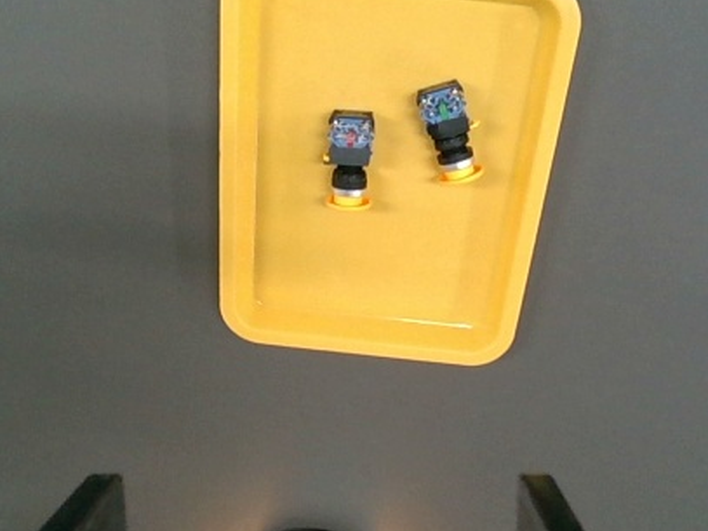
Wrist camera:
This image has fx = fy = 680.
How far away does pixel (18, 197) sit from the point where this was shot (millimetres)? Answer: 605 mm or so.
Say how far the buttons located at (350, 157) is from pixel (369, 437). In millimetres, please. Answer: The distance is about 308 mm.
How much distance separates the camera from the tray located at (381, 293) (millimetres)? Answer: That's 623 mm.
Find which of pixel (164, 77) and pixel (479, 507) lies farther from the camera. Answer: Pixel (479, 507), I'd say.
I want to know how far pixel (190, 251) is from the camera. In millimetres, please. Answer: 617 mm from the camera.
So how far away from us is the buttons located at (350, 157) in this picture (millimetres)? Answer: It's 538 mm away.
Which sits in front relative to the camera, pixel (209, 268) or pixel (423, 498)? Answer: Looks like pixel (209, 268).
